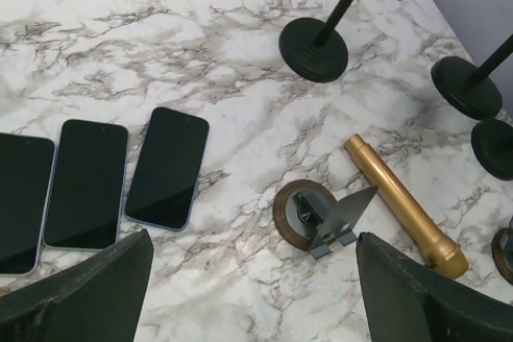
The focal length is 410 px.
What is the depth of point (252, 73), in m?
0.576
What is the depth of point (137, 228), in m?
0.445
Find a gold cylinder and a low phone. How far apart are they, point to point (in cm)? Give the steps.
Gold cylinder: at (442, 254), depth ≈ 52.7 cm
Low phone: at (88, 178), depth ≈ 43.6 cm
Gap in the image plane ≈ 42.9 cm
Depth gap = 52.7 − 43.6 = 9.1 cm
Total distance = √(gap in the image plane² + depth gap²) = √(42.9² + 9.1²) = 43.9 cm
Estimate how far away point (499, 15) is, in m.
0.740
